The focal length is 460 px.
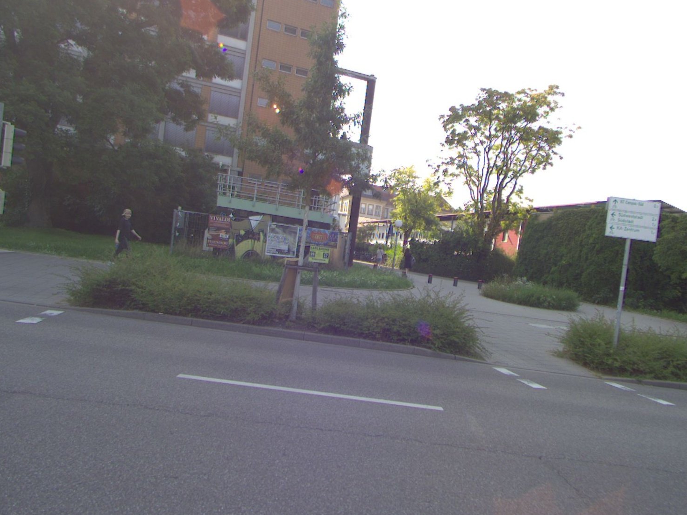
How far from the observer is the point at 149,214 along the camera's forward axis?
24664mm

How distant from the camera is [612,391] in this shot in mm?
7410

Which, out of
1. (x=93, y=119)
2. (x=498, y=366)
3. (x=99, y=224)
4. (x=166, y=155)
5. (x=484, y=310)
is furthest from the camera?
(x=99, y=224)

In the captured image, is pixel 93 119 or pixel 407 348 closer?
pixel 407 348

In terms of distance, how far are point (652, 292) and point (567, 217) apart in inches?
279

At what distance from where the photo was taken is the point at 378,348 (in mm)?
8212

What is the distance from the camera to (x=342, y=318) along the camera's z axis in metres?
8.55

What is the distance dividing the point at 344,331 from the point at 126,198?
1921 cm

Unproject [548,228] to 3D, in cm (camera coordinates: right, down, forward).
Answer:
(1463, -199, 3232)

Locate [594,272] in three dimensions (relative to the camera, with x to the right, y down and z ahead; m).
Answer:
(14.95, 0.89, 26.91)

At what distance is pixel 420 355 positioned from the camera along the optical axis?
823cm

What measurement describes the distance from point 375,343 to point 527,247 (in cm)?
2819

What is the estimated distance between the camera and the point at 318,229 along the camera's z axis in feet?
61.0

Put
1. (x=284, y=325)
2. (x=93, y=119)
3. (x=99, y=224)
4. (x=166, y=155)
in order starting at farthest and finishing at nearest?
(x=99, y=224)
(x=166, y=155)
(x=93, y=119)
(x=284, y=325)

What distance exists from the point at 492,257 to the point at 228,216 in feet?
95.2

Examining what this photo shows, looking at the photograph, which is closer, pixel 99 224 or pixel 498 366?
pixel 498 366

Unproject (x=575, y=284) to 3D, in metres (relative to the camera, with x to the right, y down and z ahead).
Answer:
(14.93, 1.65, 29.07)

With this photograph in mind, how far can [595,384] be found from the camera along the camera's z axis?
25.7 ft

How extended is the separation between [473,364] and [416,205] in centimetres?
3898

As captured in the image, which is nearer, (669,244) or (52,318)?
(52,318)

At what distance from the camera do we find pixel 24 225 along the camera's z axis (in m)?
21.4

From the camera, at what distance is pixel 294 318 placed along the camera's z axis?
9232 millimetres

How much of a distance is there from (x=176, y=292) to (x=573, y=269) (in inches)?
1077
